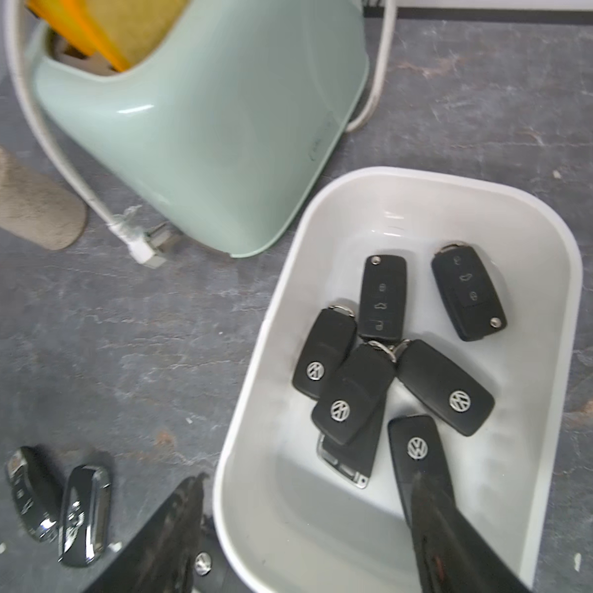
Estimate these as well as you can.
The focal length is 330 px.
Prompt: Where does the VW key at (417,446) sit laterally compared with the fingertips? Measure in cm.
Response: Right by 7.2 cm.

Prompt: Where does the storage box at (560,308) sit laterally compared with the fingertips? Measure in cm.
Response: Right by 13.8 cm.

Prompt: What's the image-vertical offset of the storage box at (560,308) from the gripper's line in the wrist camera? Measure in cm.
Response: Up by 0.1 cm.

Prompt: Estimate how much forward motion is left before the fingertips draw level with the VW key at (417,446). Measure in cm.
Response: 9.1 cm.

